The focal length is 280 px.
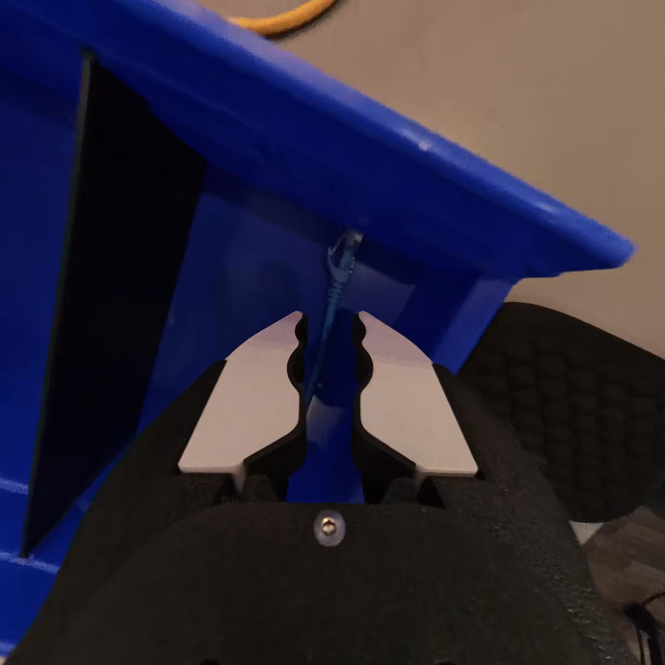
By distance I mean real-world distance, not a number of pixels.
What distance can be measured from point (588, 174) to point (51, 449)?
283 mm

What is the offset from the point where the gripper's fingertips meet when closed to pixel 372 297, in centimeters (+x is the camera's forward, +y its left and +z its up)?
(2.1, -2.5, 1.3)

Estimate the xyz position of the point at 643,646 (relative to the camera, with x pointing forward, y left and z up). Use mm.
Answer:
(1349, -1505, -1517)

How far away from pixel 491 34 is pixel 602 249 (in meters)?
0.14

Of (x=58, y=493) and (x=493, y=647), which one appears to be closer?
(x=493, y=647)

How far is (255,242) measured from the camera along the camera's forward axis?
156mm

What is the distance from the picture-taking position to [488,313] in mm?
119

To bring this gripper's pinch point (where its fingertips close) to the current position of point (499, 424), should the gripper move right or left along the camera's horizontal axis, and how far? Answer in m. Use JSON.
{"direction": "right", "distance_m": 0.045}

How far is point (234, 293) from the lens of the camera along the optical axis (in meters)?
0.17

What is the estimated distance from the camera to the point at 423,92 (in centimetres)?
13.6

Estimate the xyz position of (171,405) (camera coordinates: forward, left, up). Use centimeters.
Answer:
(7.8, 4.5, -2.0)

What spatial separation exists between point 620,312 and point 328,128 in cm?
20.8

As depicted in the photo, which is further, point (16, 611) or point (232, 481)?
point (16, 611)

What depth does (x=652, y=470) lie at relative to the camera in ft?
0.59

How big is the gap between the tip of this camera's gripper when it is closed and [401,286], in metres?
0.05

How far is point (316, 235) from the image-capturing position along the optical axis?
15.5 cm

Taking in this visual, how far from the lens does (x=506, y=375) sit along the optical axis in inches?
6.34

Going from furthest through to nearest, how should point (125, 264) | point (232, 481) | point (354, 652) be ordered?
point (125, 264) → point (232, 481) → point (354, 652)

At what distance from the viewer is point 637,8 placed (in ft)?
0.41

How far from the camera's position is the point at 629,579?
4.277 feet

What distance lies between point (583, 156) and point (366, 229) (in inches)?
4.71

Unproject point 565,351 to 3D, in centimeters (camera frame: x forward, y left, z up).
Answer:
(15.5, -13.0, -1.0)

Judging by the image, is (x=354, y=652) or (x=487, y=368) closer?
(x=354, y=652)

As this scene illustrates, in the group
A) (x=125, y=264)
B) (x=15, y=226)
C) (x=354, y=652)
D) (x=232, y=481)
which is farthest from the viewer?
(x=15, y=226)

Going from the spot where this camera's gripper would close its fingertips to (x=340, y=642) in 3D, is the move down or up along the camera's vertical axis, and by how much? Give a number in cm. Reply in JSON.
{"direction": "down", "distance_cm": 5.0}

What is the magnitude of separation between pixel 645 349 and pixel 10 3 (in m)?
0.30

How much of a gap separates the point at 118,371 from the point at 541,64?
0.25 meters
